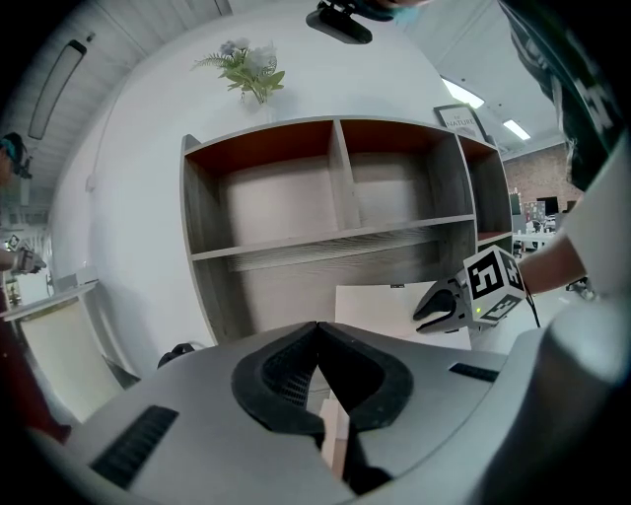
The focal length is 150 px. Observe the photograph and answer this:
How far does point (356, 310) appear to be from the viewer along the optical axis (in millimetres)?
353

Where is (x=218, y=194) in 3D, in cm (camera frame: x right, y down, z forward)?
(-26.8, -15.4, 34.9)

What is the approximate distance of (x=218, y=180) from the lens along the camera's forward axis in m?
0.35

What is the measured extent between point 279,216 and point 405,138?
383mm

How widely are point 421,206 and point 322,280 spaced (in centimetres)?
36.6

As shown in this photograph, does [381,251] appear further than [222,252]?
Yes

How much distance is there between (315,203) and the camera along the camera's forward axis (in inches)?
14.70

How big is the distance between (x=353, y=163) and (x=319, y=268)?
0.30m

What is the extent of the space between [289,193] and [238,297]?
0.32m

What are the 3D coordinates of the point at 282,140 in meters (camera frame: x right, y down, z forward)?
(-0.072, -0.234, 0.268)

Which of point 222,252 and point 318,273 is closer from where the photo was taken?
point 222,252

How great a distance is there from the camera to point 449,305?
0.21 metres

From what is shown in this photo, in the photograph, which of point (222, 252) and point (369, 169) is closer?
point (222, 252)

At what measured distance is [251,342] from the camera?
0.07m

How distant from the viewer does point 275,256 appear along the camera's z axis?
37.7cm

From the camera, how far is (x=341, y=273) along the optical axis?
0.39m

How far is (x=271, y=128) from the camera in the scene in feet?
0.73
